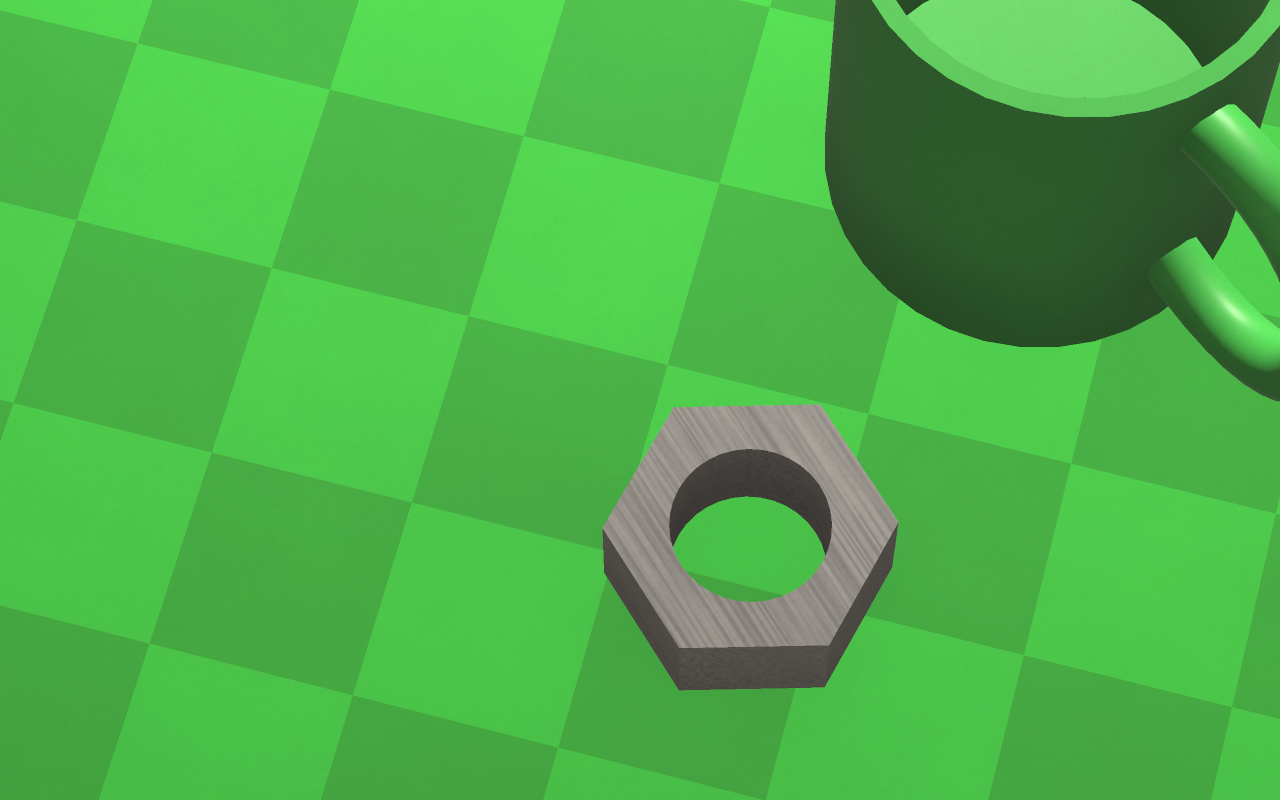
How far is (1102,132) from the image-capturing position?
61.0cm

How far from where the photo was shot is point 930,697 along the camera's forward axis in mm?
662

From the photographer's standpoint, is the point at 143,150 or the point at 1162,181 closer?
the point at 1162,181

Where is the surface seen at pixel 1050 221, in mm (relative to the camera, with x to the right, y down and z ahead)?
(60, -26, 639)

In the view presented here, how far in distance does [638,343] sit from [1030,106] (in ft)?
0.329

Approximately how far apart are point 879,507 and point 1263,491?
0.065m

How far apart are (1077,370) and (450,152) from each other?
0.348 feet

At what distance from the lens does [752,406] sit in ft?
2.158

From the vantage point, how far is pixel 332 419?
679mm

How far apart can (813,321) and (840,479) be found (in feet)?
0.132

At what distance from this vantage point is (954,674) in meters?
0.663

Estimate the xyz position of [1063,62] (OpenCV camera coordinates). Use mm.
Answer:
(68, -54, 697)

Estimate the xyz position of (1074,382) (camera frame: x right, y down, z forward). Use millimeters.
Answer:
(68, -3, 681)

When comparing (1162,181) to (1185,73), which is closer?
(1162,181)

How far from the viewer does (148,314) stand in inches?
27.01

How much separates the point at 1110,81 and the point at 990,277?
0.172ft

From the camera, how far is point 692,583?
64.7 centimetres

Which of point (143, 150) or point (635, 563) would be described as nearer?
point (635, 563)

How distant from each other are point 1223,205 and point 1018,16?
5.6 centimetres

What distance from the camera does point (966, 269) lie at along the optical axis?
2.170 feet

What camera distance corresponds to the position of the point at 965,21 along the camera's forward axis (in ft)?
2.297
